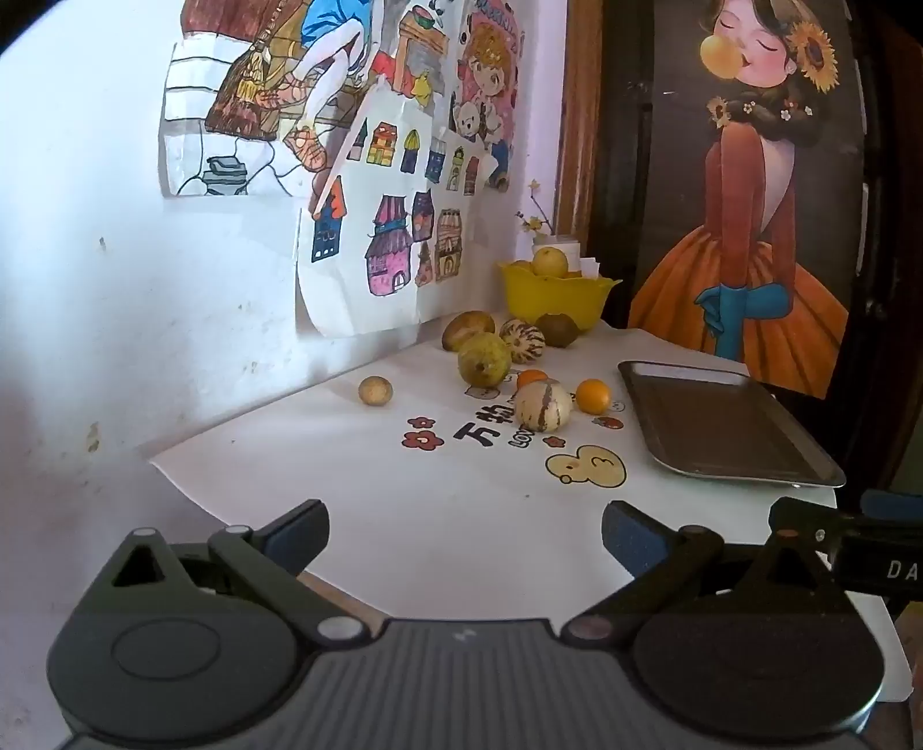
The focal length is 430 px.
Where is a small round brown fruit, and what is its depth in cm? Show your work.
Pixel: (375, 391)
Edges: (357, 390), (393, 390)
Size in the image = 393 − 357 = 36 px
True size ≈ 3.0 cm
Depth = focal length × true size / size in the image = 430 × 3.0 / 36 = 35.8 cm
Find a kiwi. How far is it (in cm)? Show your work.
Pixel: (557, 330)
Edges: (547, 314), (568, 345)
Size in the image = √((568 − 547)² + (345 − 314)²) = 37 px
True size ≈ 5.5 cm
Depth = focal length × true size / size in the image = 430 × 5.5 / 37 = 63.9 cm
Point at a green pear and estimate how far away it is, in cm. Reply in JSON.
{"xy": [483, 359], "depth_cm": 39.9}
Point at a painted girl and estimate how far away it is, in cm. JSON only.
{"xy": [750, 231], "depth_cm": 78.2}
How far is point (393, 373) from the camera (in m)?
0.44
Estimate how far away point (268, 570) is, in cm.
7.4
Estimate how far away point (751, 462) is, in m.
0.32
